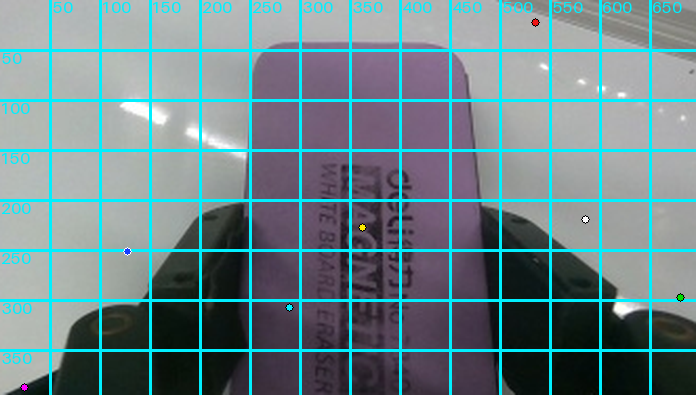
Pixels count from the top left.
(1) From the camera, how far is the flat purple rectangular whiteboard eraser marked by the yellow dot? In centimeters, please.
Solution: roughly 8.7 cm
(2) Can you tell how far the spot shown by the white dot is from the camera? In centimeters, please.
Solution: roughly 13.1 cm
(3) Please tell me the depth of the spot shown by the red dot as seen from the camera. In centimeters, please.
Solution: roughly 15.3 cm
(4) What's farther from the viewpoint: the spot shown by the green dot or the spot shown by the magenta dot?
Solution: the spot shown by the green dot
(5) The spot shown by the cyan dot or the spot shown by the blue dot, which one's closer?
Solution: the spot shown by the cyan dot
